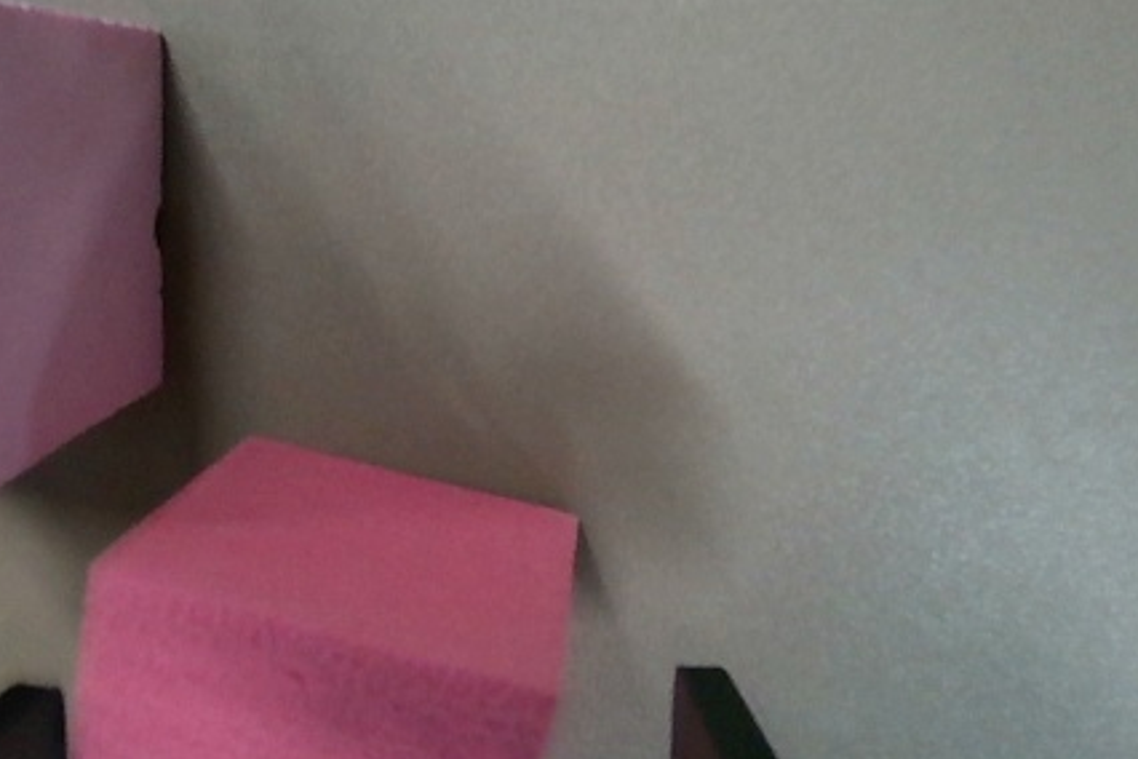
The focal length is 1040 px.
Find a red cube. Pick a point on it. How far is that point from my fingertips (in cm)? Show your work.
Where the fingertips would meet: pixel (370, 718), depth: about 16.4 cm
Red cube: pixel (321, 714), depth: about 12.6 cm
Forward = object depth - fingertip depth = 12.6 - 16.4 = -3.8 cm
Right of the fingertips: about -0.4 cm
Down from the fingertips: about -1.5 cm
Distance = sqrt(forward^2 + right^2 + down^2) = sqrt((-3.8)^2 + (-0.4)^2 + (-1.5)^2) = 4.1 cm
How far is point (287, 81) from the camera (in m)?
0.174
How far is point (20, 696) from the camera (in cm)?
13.8
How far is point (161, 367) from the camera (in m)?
0.185
